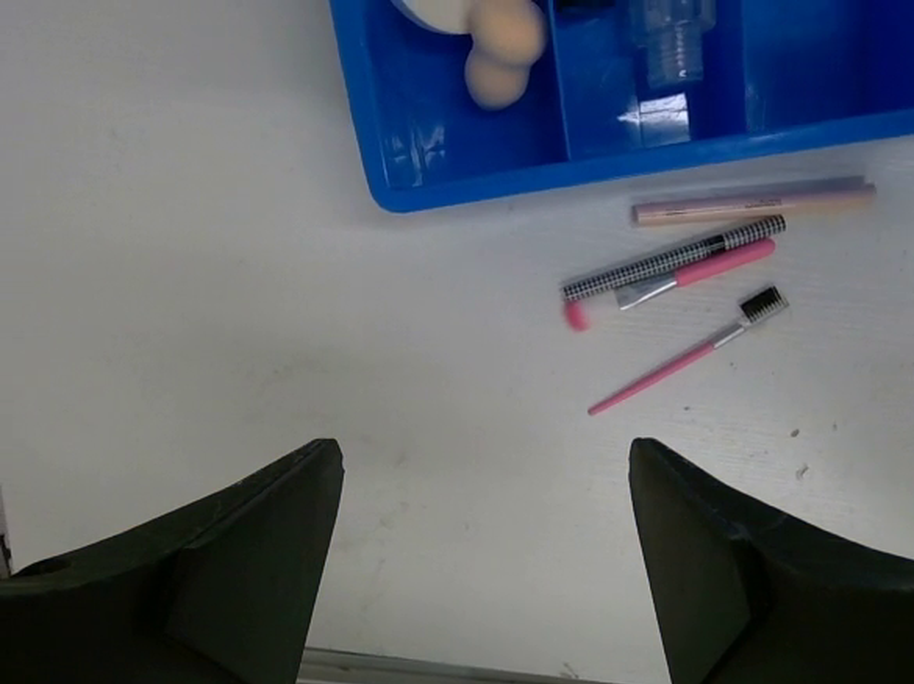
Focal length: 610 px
Straight-line range from the fingertips to the bottle: 0.247 metres.
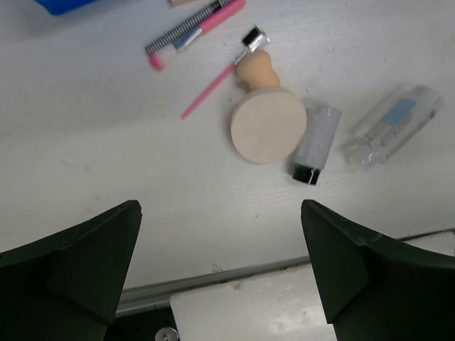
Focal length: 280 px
Straight-line range from the fingertips to the bottle at pixel x=419, y=106: 0.292 metres.
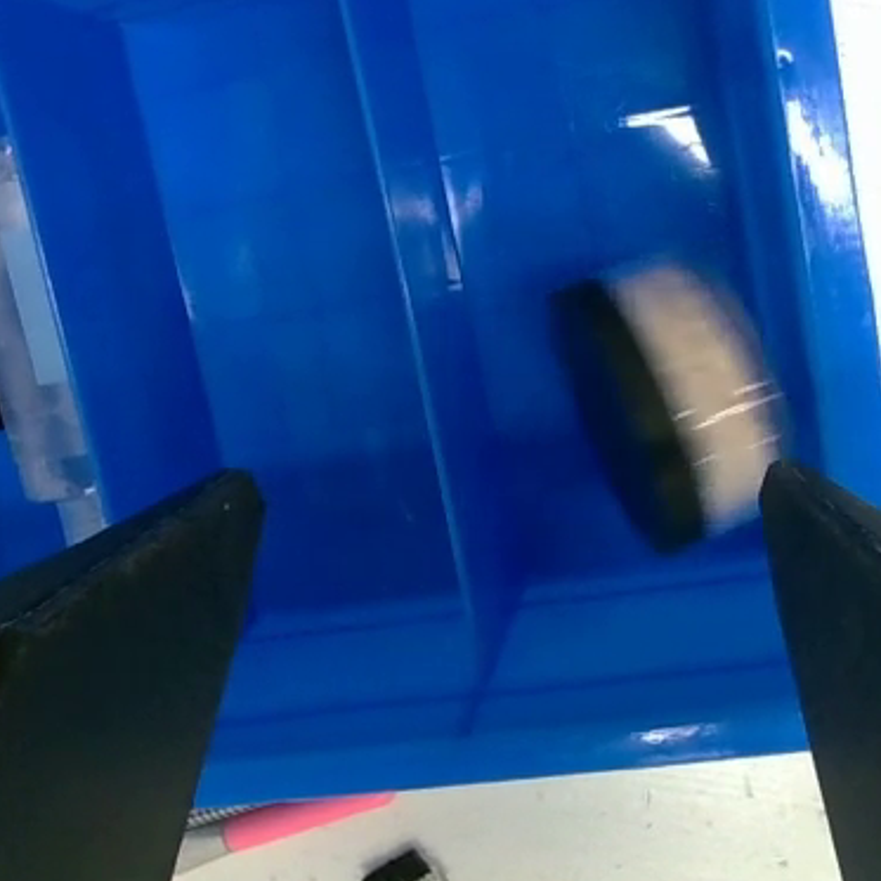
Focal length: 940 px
Straight-line range from the fingertips to the small round compact: 0.070 metres.
